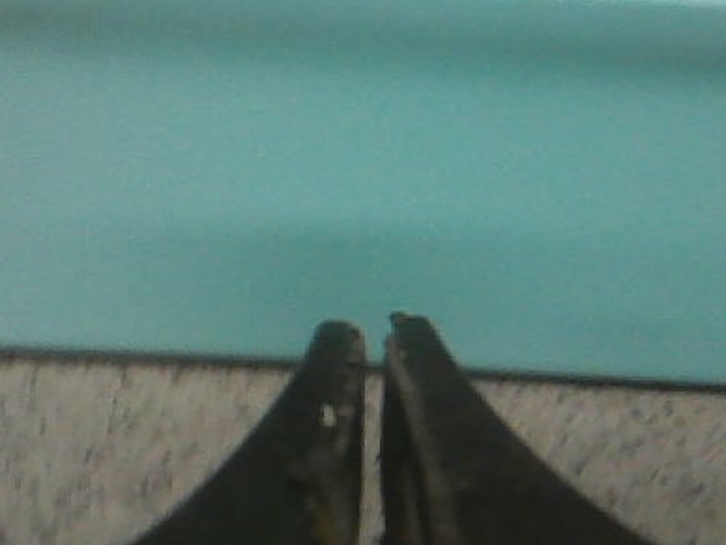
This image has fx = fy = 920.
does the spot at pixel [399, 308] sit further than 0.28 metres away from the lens Nope.
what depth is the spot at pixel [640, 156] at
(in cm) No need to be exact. I'd estimate 18 centimetres.
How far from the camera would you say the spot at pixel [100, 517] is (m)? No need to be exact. Somewhere near 0.18 metres.
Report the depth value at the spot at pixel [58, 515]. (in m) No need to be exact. Around 0.18 metres.
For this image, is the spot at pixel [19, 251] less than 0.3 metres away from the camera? Yep.
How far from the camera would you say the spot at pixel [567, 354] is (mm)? I'd estimate 212 millimetres.
